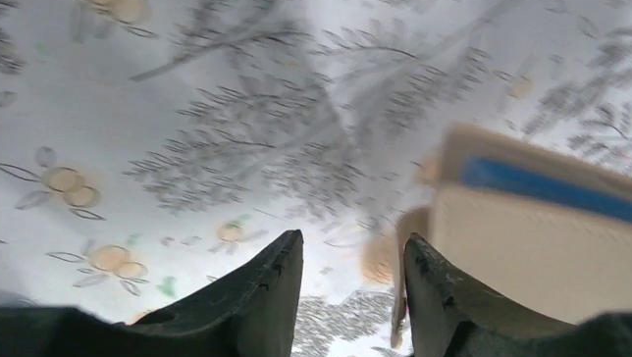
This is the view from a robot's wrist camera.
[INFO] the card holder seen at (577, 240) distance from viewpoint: 0.102 metres.
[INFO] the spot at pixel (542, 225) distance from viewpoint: 0.105 metres.
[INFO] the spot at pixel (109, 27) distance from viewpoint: 0.116 metres.
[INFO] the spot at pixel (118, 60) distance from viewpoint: 0.121 metres.
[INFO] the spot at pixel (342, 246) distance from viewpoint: 0.195 metres.
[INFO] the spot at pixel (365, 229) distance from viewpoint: 0.193 metres.
